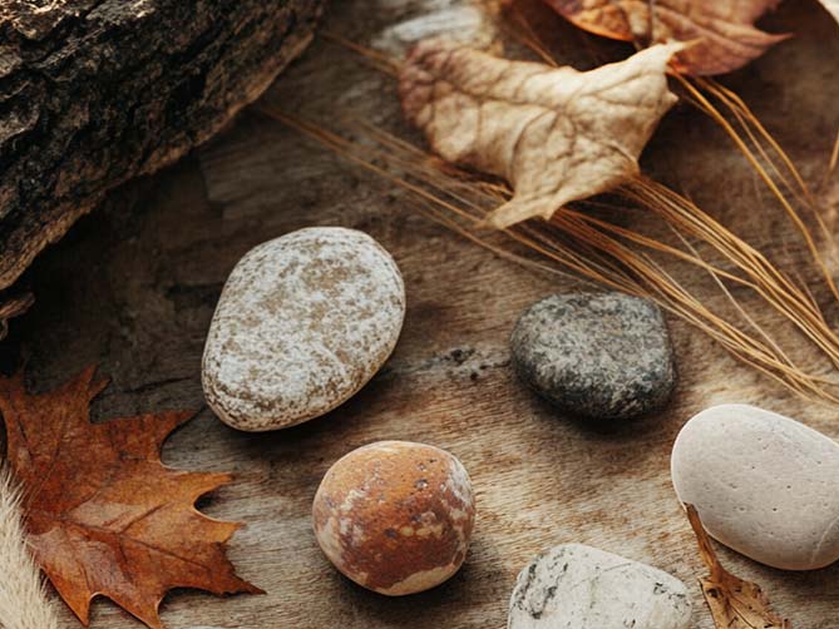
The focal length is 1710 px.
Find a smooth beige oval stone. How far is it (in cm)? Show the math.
Position in the image: (301, 327)
Opposite edges: (218, 415), (378, 244)
Span in pixels = √((378 - 218)² + (415 - 244)²) = 234 px
True span ≈ 5.4 cm
Depth = focal length · true span / span in pixels = 1710 · 5.4 / 234 = 39.5 cm
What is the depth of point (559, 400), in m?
0.395
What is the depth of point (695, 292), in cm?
41.5
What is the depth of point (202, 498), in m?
0.394
